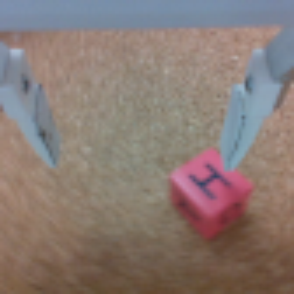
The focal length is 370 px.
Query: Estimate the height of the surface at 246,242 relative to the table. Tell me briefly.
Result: The surface at 246,242 is 0.0 inches above the table.
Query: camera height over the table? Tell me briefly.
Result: The camera is 8.9 inches above the table.
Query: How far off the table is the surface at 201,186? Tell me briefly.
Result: Relative to the table, the height of the surface at 201,186 is 1.4 inches.
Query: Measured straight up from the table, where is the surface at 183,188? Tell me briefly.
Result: Measured up from the table, the surface at 183,188 is at 1.4 inches.
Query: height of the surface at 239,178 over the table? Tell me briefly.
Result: Measured up from the table, the surface at 239,178 is at 1.4 inches.
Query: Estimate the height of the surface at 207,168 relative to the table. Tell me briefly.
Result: Measured up from the table, the surface at 207,168 is at 1.4 inches.
